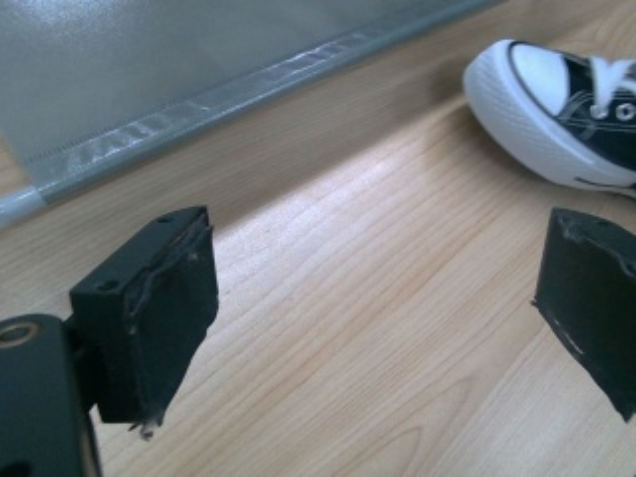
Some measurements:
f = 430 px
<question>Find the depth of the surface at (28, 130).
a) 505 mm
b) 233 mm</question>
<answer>b</answer>
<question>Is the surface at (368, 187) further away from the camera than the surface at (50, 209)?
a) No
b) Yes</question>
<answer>b</answer>
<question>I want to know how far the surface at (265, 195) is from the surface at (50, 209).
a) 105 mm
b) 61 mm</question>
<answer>a</answer>
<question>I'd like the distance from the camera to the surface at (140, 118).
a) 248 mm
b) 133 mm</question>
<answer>a</answer>
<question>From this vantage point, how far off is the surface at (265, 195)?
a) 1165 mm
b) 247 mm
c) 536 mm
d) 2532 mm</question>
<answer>b</answer>
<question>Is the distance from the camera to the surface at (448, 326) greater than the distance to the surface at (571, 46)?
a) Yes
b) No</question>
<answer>b</answer>
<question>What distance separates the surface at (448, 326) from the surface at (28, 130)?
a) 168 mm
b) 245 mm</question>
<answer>b</answer>
